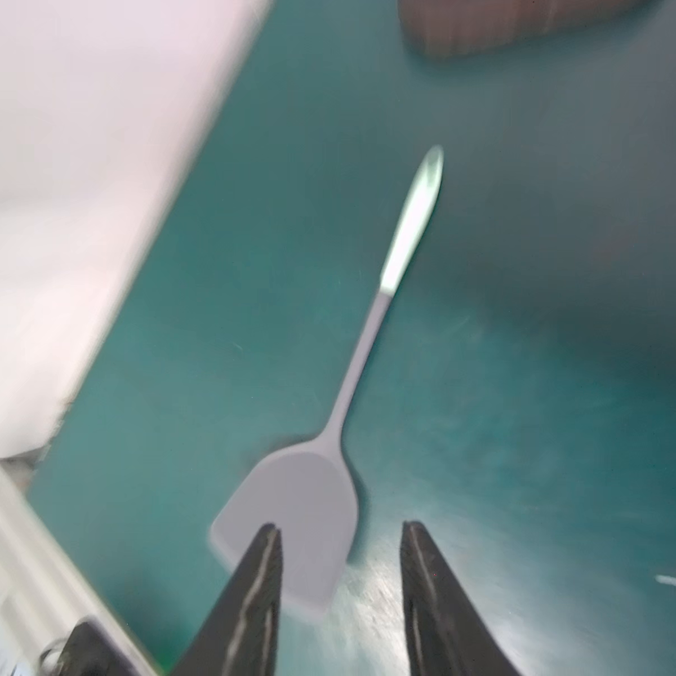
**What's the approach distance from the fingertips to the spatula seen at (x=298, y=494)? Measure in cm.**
about 13.6 centimetres

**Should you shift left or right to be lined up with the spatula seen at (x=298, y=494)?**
left

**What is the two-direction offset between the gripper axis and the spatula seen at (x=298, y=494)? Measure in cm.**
left by 2.9 centimetres, down by 13.7 centimetres

